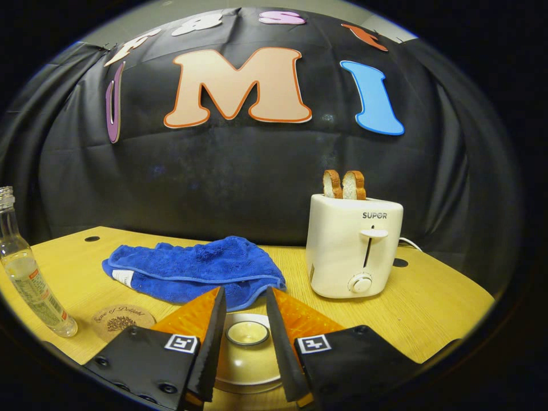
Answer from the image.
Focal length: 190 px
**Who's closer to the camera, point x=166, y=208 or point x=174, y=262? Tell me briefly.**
The nearer one is point x=174, y=262.

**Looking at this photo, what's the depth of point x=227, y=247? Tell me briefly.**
Roughly 31.9cm from the viewpoint.

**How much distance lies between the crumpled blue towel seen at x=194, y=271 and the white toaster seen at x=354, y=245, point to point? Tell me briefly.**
Around 24.5cm, point to point.

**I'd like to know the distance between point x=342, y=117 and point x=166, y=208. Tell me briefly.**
Roughly 56.6cm.

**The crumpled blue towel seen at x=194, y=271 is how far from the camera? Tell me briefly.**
That's 25.3cm.

